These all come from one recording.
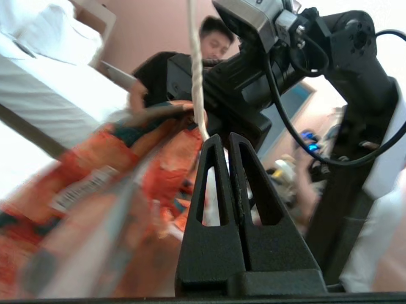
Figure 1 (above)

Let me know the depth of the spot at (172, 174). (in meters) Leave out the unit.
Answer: 0.181
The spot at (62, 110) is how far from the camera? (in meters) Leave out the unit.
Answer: 1.314
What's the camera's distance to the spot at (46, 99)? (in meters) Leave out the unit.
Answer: 1.308
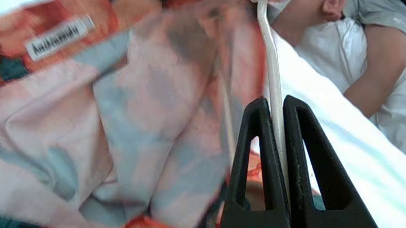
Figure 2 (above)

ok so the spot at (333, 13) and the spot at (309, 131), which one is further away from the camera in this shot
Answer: spot at (333, 13)
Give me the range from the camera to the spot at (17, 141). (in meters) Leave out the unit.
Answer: 0.282
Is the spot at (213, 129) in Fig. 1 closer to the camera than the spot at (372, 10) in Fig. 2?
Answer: Yep.
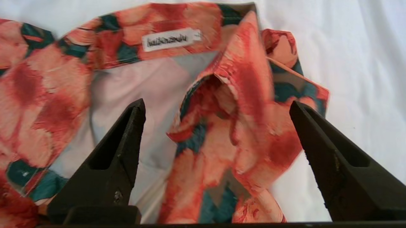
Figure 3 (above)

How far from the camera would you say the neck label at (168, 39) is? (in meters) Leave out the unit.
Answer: 0.205
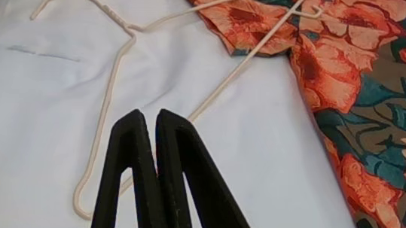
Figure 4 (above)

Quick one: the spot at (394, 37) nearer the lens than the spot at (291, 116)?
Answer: Nope.
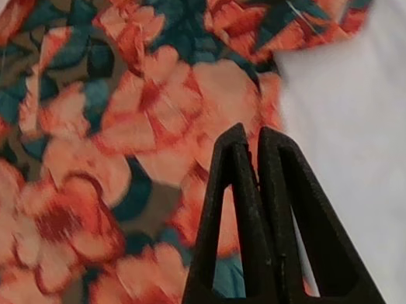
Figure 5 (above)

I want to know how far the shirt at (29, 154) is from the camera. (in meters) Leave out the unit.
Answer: 0.435
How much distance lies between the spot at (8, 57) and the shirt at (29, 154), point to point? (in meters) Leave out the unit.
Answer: 0.101
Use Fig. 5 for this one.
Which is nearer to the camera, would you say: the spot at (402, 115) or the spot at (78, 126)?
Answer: spot at (402, 115)
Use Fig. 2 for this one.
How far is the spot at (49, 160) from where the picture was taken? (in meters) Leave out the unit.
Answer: 0.282
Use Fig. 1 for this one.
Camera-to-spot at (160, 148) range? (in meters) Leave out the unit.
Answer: 0.192
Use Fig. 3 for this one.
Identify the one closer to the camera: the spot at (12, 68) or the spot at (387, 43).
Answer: spot at (12, 68)
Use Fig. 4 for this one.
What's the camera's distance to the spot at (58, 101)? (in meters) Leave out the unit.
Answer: 0.396
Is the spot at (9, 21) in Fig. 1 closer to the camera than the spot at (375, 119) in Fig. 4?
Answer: Nope.
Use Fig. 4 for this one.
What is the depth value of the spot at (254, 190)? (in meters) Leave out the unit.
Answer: 0.377
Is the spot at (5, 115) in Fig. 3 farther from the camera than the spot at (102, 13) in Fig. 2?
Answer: Nope.
